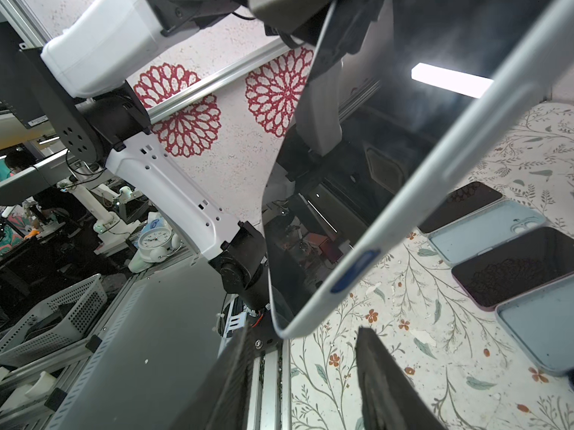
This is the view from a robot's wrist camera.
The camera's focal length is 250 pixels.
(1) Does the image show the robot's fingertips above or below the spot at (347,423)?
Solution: In the image, the robot's fingertips are above the spot at (347,423).
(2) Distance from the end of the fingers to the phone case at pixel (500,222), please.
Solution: The Euclidean distance from the gripper fingertips to the phone case at pixel (500,222) is 43.6 cm.
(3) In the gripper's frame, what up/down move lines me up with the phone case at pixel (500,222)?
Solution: The gripper's vertical error to the phone case at pixel (500,222), expressed in its own frame, is 12.2 cm down.
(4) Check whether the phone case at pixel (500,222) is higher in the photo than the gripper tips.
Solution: Yes.
